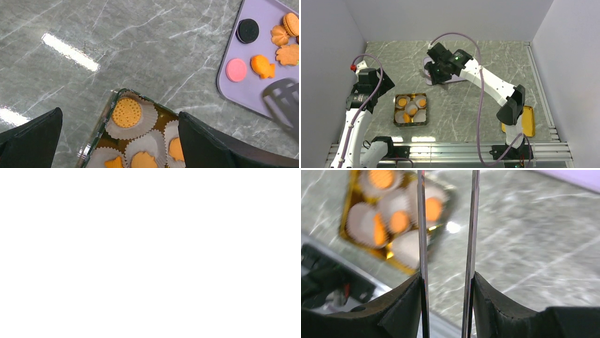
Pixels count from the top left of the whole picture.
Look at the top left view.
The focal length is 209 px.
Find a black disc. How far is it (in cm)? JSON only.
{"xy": [248, 30], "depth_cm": 38.9}
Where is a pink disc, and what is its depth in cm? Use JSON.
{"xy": [236, 70], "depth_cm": 39.1}
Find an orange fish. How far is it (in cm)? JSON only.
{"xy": [263, 65], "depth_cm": 39.3}
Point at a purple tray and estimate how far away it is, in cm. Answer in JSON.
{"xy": [256, 9], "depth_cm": 40.8}
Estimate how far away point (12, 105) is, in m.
0.305
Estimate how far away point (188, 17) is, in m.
0.373
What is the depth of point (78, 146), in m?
0.329
